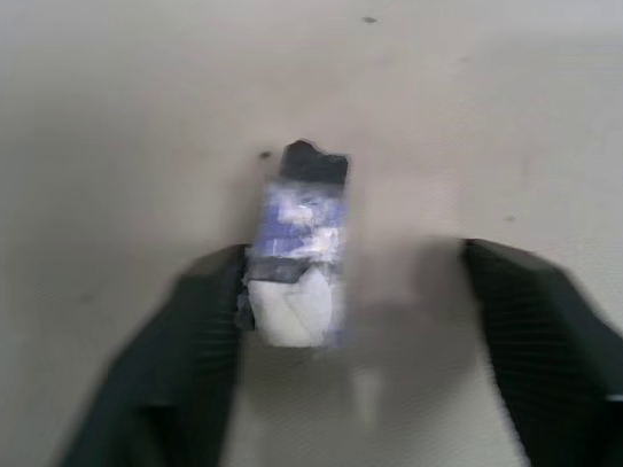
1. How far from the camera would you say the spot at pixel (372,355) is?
4.2 inches.
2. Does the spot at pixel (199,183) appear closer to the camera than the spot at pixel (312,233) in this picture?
No.
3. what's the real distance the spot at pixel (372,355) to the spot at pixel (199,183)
2.5 inches.
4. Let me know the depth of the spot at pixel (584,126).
4.9 inches.
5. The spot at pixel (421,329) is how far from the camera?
4.2 inches.
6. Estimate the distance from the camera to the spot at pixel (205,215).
4.7 inches.
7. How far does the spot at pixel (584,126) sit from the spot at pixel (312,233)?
3.5 inches.
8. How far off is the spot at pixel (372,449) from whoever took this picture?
3.9 inches.
